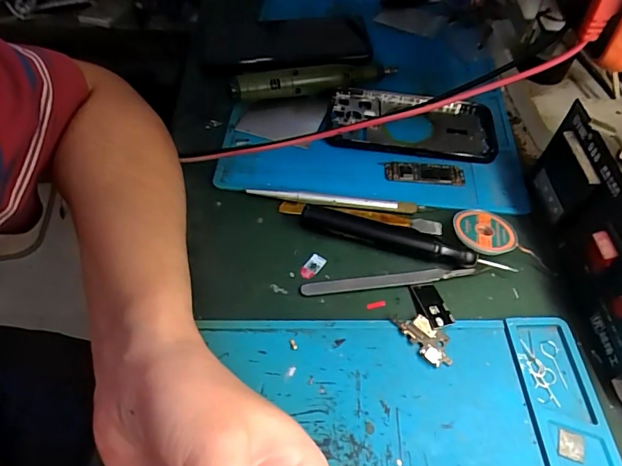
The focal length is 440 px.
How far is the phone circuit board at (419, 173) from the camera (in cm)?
35.4
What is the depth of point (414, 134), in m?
0.372
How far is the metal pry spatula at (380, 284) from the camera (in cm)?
29.7
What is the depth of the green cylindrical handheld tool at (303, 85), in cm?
40.1
